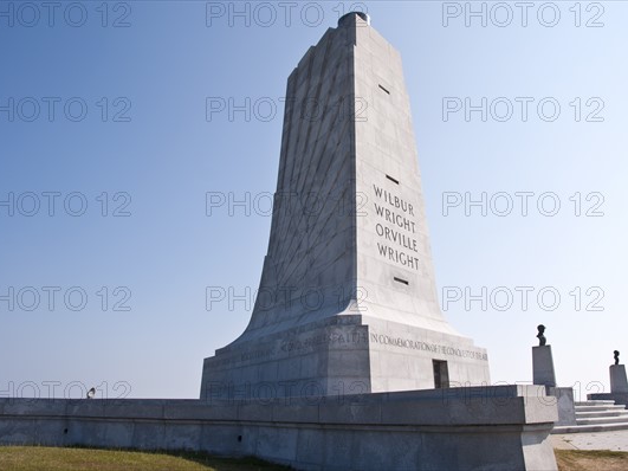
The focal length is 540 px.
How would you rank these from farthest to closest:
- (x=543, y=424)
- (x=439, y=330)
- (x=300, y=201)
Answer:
1. (x=300, y=201)
2. (x=439, y=330)
3. (x=543, y=424)

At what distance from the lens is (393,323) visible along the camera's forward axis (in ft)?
46.2

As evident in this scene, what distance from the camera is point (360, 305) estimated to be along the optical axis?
46.2 feet

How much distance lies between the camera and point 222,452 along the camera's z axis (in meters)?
11.4

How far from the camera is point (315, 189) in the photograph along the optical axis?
63.0ft

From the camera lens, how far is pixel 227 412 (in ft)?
37.8

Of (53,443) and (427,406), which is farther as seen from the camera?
(53,443)

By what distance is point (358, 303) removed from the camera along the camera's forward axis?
1420cm

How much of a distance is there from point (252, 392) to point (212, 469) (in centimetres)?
721

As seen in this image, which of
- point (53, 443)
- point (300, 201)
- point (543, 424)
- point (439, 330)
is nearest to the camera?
point (543, 424)

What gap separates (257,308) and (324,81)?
924 centimetres

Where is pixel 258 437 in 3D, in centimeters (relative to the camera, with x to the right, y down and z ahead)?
(-113, 410, 1110)

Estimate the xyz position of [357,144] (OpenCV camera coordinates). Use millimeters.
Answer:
(1379, -2846, 17107)

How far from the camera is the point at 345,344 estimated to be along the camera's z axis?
13.0m

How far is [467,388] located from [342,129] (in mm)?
11481

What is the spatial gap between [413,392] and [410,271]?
871 centimetres

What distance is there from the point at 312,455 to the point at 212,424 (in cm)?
281

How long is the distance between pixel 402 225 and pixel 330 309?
4.41 meters

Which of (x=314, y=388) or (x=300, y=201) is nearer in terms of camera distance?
(x=314, y=388)

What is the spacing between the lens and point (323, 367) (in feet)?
42.7

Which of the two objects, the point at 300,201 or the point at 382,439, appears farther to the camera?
the point at 300,201

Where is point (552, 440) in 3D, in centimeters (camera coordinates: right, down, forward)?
(493, 423, 1117)

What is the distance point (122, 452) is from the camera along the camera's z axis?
417 inches
